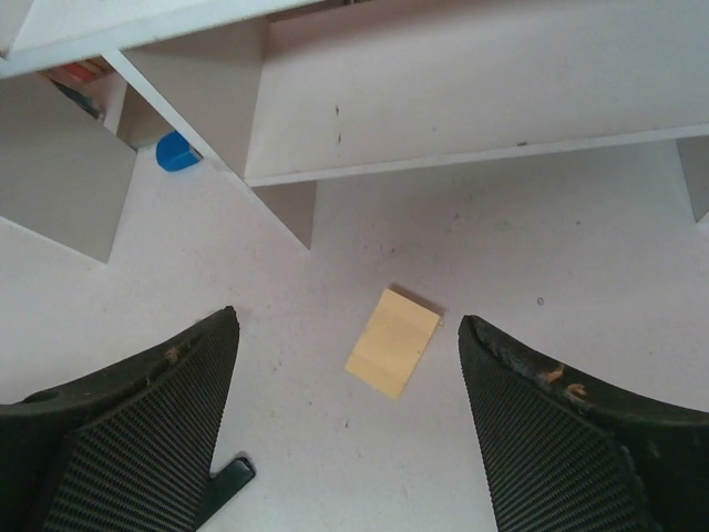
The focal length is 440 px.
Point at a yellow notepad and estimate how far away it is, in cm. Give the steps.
Pixel: (394, 338)
Edge pixels: (371, 384), (413, 302)
Apparent span = √((413 - 371)² + (384 - 302)²) = 92 px
Real span ≈ 7.4 cm
Distance from the camera = focal length · real span / apparent span = 440 · 7.4 / 92 = 35.4 cm
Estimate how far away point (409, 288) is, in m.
0.371
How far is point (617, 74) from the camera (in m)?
0.249
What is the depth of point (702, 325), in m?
0.299
